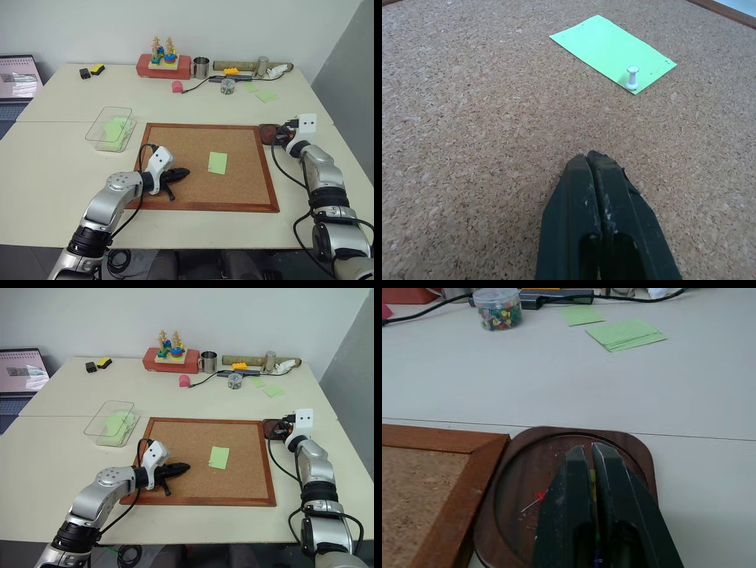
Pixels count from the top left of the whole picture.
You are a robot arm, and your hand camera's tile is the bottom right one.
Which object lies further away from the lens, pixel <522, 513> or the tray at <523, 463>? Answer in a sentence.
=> Measured from the camera, the farther of pixel <522, 513> and the tray at <523, 463> is the tray at <523, 463>.
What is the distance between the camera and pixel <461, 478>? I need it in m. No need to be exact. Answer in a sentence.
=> Pixel <461, 478> lies at roughly 0.13 m from the camera.
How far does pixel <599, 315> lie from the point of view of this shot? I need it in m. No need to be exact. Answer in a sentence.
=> In camera coordinates, pixel <599, 315> has a depth of 0.36 m.
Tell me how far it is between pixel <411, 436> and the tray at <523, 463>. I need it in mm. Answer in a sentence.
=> A string stretched from pixel <411, 436> to the tray at <523, 463> would measure 85 mm.
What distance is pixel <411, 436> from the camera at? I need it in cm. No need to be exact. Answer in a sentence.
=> The z-distance from the camera to pixel <411, 436> is 16 cm.
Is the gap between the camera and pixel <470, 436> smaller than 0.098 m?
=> nope
